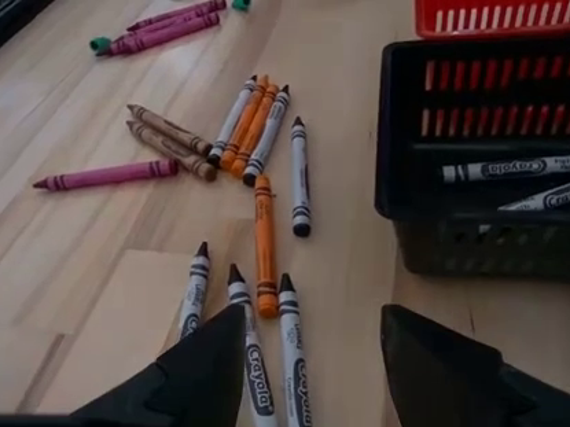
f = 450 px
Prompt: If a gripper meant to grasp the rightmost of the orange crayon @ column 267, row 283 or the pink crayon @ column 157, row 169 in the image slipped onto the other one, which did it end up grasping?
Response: the pink crayon

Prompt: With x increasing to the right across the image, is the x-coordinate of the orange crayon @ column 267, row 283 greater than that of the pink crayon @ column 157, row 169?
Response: yes

